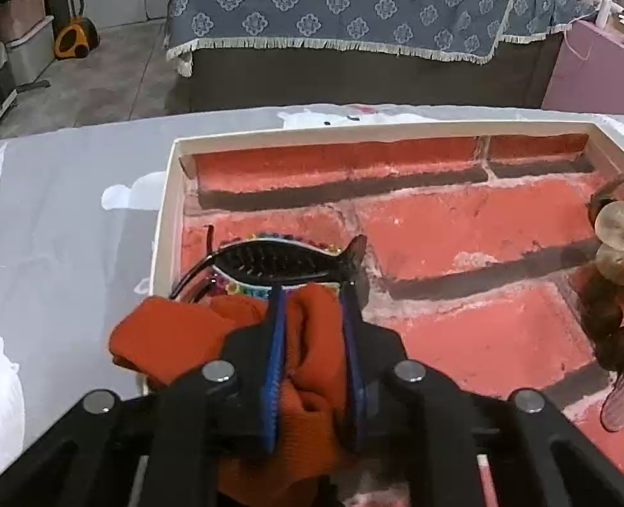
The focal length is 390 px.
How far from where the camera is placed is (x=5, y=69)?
1.550 meters

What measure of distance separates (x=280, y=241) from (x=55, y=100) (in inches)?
89.59

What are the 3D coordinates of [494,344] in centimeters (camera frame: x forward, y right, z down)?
(16.9, 8.5, 4.6)

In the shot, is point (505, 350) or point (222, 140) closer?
point (505, 350)

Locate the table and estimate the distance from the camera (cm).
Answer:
(7, 234), 19.1 cm

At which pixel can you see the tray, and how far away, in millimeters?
(171,215), 187 millimeters

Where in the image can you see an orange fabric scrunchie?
(308,350)

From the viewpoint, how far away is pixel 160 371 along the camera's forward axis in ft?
0.306

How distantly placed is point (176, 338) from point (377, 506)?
0.314 feet

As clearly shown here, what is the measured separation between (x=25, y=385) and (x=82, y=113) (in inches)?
78.26

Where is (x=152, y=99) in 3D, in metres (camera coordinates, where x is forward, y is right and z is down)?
(1.761, -0.813, -0.756)

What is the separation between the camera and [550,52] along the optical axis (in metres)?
1.383

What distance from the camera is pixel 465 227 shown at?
0.718 ft

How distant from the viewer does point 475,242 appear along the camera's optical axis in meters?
0.211

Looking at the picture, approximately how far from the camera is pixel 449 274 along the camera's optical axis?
0.196 meters

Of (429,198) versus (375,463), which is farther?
(429,198)

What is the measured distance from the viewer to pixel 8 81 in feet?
5.280

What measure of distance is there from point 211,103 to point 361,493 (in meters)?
1.373

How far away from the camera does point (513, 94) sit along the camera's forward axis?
152.7 centimetres

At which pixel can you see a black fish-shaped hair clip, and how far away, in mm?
(286, 263), 171 mm

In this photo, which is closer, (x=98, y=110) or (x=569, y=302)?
(x=569, y=302)
